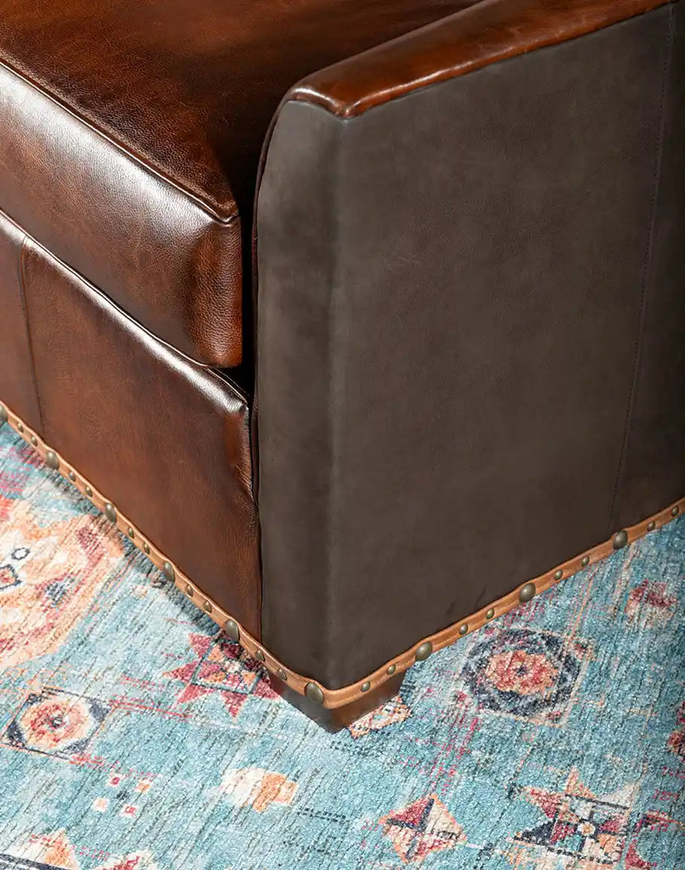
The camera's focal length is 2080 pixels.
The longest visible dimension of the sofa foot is 0.1 m.
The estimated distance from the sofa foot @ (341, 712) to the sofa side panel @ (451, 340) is 0.3 m.
